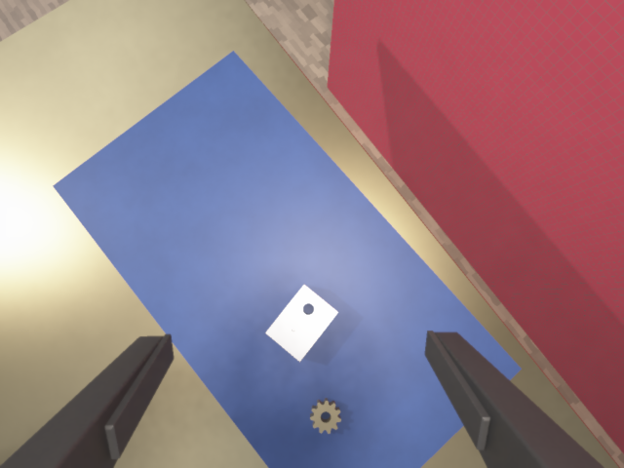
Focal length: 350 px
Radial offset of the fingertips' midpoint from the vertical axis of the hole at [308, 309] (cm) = 0.5 centimeters
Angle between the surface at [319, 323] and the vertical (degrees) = 90 deg
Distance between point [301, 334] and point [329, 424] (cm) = 10.7 centimeters
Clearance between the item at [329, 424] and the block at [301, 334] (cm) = 5.2 centimeters
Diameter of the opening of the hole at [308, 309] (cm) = 1.4 centimeters
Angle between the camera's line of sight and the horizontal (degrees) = 81 deg
